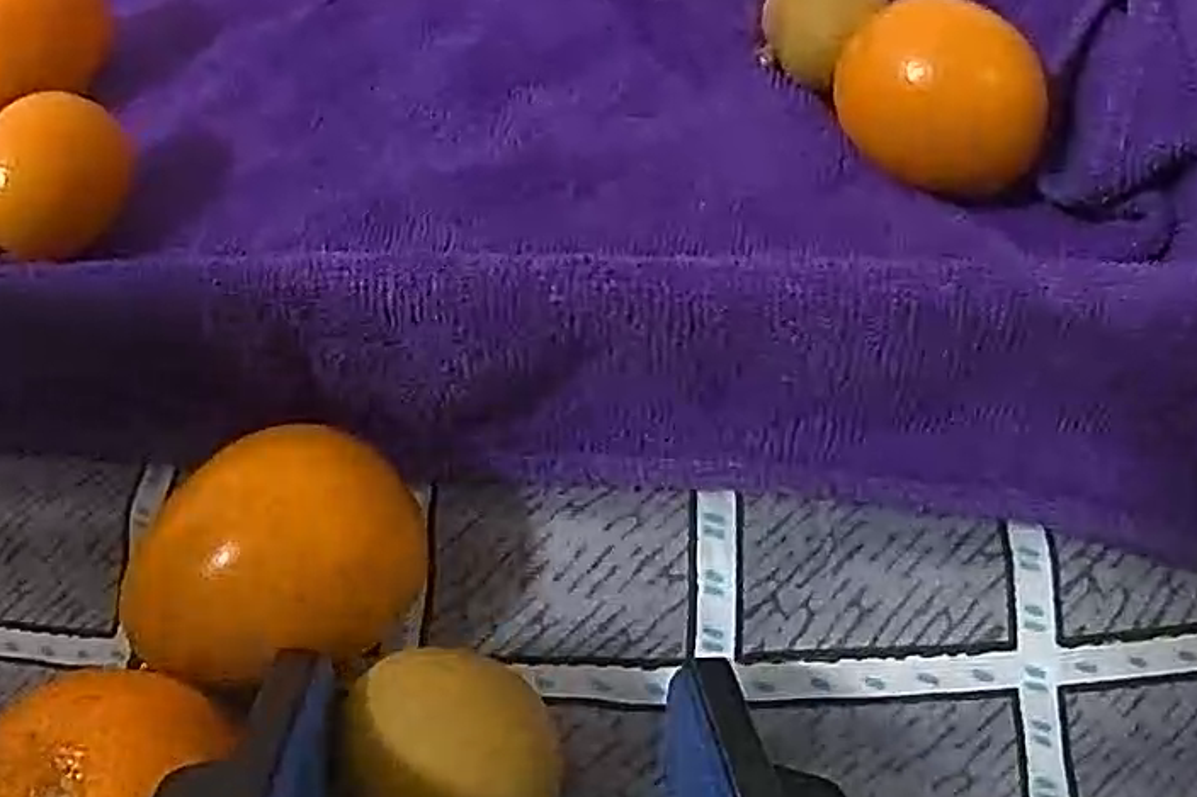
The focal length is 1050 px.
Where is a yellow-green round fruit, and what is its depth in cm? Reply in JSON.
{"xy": [451, 746], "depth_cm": 10.6}
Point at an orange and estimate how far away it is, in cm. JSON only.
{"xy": [63, 777], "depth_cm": 10.4}
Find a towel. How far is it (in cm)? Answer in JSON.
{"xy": [480, 186], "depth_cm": 18.0}
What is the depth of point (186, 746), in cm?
10.9
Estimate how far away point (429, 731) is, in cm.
10.7
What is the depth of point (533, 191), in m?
0.177
